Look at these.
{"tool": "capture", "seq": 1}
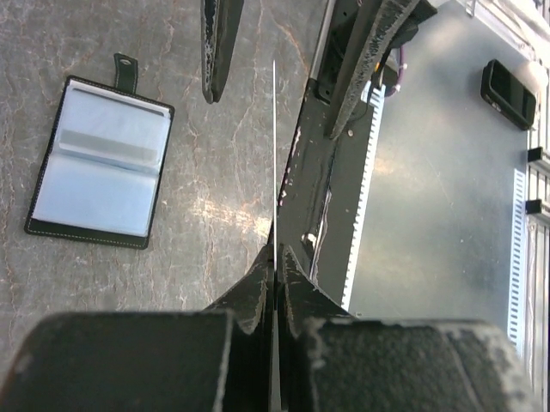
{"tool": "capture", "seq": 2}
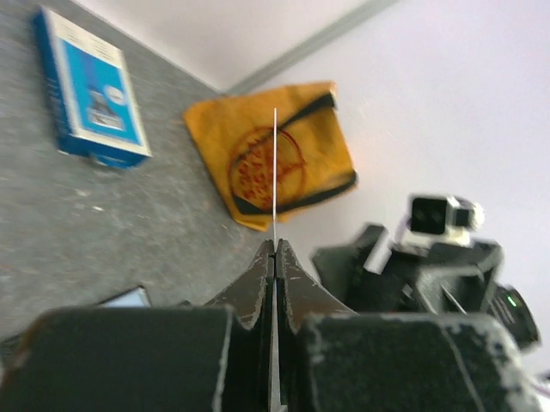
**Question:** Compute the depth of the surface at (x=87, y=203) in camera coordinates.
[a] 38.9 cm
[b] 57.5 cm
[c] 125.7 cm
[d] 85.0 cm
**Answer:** [a] 38.9 cm

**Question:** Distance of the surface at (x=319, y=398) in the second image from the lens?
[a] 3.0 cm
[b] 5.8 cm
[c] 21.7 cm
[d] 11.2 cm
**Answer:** [a] 3.0 cm

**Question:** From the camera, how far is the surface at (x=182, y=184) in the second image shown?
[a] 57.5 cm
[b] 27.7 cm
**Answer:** [a] 57.5 cm

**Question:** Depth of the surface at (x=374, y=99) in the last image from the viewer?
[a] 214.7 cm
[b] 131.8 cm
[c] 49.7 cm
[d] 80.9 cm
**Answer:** [d] 80.9 cm

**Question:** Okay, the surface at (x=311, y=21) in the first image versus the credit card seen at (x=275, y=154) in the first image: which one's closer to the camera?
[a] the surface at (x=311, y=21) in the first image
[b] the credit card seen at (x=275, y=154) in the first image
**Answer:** [b] the credit card seen at (x=275, y=154) in the first image

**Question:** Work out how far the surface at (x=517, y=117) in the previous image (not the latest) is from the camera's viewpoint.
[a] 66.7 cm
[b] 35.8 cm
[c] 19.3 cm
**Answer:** [a] 66.7 cm

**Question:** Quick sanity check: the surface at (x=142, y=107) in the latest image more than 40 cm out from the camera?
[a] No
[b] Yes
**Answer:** [b] Yes

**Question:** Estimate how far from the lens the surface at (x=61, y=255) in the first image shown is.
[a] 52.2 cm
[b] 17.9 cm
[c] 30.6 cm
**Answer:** [c] 30.6 cm

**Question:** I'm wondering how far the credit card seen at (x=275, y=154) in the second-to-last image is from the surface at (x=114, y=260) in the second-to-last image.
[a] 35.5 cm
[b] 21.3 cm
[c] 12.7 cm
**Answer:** [b] 21.3 cm

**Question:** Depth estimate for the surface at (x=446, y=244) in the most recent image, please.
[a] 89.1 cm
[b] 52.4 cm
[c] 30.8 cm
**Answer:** [c] 30.8 cm

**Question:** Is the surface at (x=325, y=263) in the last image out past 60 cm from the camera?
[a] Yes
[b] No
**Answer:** [b] No

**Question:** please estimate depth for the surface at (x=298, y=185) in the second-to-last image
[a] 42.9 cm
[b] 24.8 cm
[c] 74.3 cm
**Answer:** [a] 42.9 cm

